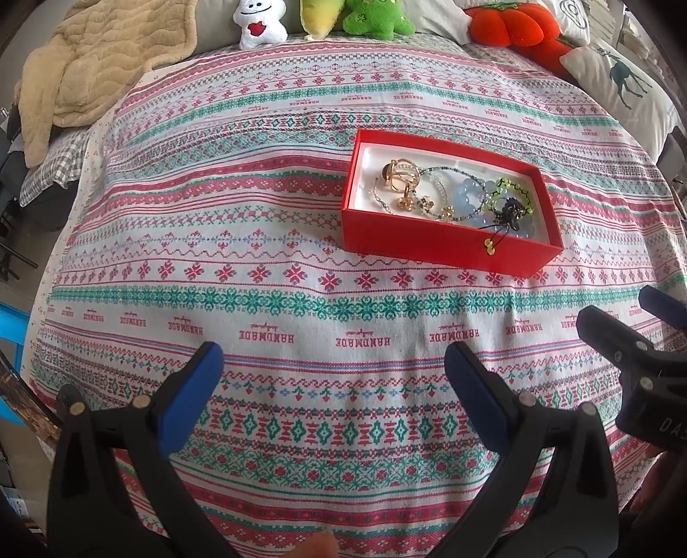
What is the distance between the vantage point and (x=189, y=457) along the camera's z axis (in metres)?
0.14

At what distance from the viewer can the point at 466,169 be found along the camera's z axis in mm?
200

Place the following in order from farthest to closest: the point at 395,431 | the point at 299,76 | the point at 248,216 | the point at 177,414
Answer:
the point at 299,76 → the point at 248,216 → the point at 395,431 → the point at 177,414

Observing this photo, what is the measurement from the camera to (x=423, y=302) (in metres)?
0.19

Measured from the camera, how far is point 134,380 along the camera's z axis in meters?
0.17

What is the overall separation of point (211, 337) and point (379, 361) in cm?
12.7

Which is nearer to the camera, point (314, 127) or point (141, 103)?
point (314, 127)

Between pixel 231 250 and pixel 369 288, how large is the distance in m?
0.12

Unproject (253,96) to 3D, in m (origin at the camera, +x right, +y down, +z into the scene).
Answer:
(-0.116, -0.257, 0.317)

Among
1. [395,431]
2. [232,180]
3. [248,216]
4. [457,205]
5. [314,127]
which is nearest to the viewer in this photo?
[395,431]

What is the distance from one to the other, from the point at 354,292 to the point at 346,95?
0.28 m

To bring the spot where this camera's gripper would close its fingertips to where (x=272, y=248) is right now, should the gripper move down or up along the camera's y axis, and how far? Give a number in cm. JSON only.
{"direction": "up", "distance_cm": 5.3}

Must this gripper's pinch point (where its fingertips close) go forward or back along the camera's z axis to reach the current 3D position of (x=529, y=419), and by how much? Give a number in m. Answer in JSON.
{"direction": "back", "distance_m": 0.078}

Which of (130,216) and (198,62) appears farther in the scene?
(198,62)

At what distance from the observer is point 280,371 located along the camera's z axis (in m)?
0.17

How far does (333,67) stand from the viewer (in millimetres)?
316

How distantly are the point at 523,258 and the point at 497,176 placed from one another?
8.0cm

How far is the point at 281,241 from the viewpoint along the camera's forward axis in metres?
0.21

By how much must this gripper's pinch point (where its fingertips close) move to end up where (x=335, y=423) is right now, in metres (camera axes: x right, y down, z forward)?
(0.002, 0.069, 0.028)

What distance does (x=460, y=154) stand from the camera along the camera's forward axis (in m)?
0.20

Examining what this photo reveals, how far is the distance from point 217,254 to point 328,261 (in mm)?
94

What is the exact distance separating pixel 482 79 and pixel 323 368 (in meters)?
0.48

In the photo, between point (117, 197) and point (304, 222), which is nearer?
point (304, 222)

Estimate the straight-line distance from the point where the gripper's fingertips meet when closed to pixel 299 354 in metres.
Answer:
0.06

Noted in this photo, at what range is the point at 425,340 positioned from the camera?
18.5cm

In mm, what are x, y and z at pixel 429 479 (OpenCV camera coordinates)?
(67, 145, 132)

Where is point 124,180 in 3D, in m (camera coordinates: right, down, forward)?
(-0.295, -0.129, 0.273)
